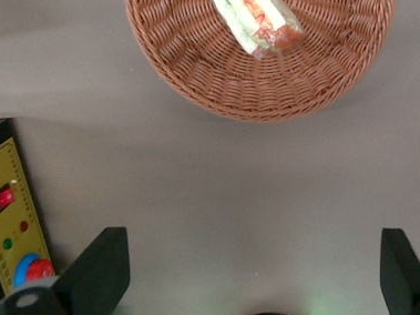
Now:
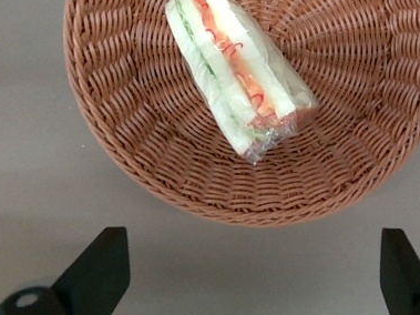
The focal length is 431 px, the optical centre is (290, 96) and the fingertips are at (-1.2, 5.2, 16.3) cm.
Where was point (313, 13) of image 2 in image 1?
out of view
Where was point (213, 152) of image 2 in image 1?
[228, 71]
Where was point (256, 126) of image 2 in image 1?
[260, 34]
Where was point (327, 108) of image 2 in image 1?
[311, 36]
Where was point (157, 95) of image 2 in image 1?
[187, 29]
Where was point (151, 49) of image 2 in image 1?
out of view
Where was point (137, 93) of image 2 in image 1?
[173, 27]
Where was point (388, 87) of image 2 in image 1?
[355, 19]
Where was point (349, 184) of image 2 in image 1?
[327, 89]
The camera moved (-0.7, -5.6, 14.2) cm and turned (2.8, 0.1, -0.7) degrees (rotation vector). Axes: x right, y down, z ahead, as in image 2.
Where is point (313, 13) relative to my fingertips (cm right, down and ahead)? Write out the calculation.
Match in image 1: out of view, so can't triangulate
Depth by eye ≈ 35.4 cm
Right of the camera = (x - centre x) × depth / focal length = (313 - 290) × 35.4 / 431 = 1.9 cm
Down from the camera = (y - centre y) × depth / focal length = (13 - 96) × 35.4 / 431 = -6.8 cm
From the fingertips = (right, down, depth) - fingertips = (1.9, -6.8, 35.4) - (-1.2, 5.2, 16.3) = (3.1, -12.0, 19.1) cm
Between the fingers? no
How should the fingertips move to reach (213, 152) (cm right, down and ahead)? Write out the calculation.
Match in image 1: (228, 71)
Lens distortion: small
With the camera's turn undone = (228, 71) rotated by (-2.8, -0.1, 0.7) degrees = (228, 91)
Disparity in y = 91 - 152 = -61 px
Pixels from centre = 91 - 96 = -5 px
Depth = (focal length × move down - pixels from centre × move ahead) / disparity = (431 × (-5.6) - (-5) × 14.2) / (-61) = (-2413.6 - (-71)) / (-61) = -2342.6 / (-61) = 38.4 cm
Right of the camera = (x - centre x) × depth / focal length = (213 - 290) × 38.4 / 431 = -6.9 cm
Down from the camera = (y - centre y) × depth / focal length = (152 - 96) × 38.4 / 431 = 5.0 cm
From the fingertips = (right, down, depth) - fingertips = (-6.9, 5.0, 38.4) - (-1.2, 5.2, 16.3) = (-5.7, -0.2, 22.1) cm
Between the fingers? no
